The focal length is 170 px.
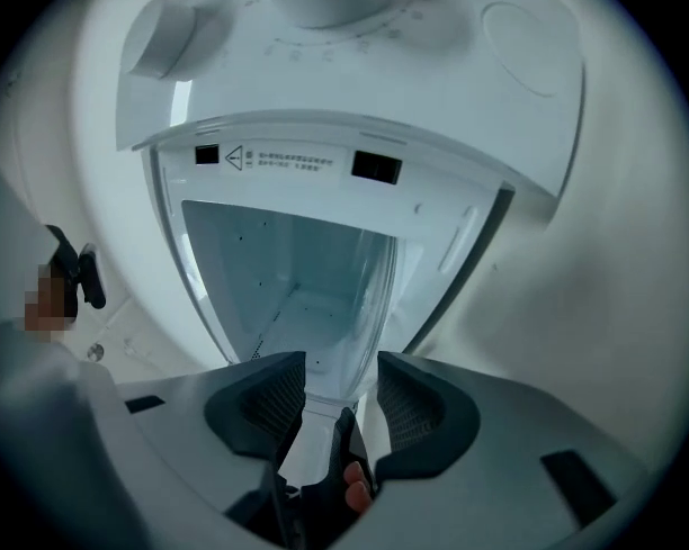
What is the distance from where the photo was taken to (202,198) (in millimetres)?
87

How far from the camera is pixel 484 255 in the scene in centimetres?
8.9

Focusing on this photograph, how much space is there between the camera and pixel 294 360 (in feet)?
0.28

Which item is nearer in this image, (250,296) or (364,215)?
(364,215)

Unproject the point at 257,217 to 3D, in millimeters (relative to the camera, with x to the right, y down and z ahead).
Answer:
(-133, -87, 234)

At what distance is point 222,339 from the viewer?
0.665 ft

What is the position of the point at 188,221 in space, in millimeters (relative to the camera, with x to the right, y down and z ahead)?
(-132, -45, 109)

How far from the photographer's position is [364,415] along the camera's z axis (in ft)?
0.76

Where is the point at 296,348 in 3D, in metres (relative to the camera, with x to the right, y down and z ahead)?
(-0.097, 0.150, 0.325)

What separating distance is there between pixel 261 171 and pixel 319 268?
359 mm

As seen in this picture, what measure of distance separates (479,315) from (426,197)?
2.98 inches

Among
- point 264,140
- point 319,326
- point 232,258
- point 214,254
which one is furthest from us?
point 319,326

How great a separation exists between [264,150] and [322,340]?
35.6 centimetres

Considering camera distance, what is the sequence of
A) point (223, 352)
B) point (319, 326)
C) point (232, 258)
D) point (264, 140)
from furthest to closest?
point (319, 326)
point (223, 352)
point (232, 258)
point (264, 140)

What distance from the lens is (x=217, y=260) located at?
162 mm

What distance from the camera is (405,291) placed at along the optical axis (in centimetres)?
10.2

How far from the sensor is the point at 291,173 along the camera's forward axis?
0.238 feet

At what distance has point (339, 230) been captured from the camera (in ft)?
1.22

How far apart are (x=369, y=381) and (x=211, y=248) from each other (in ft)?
0.77

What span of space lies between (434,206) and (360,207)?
1.35 inches

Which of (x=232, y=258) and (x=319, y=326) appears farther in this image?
(x=319, y=326)

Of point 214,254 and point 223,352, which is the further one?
point 223,352

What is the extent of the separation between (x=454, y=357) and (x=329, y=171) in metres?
0.13
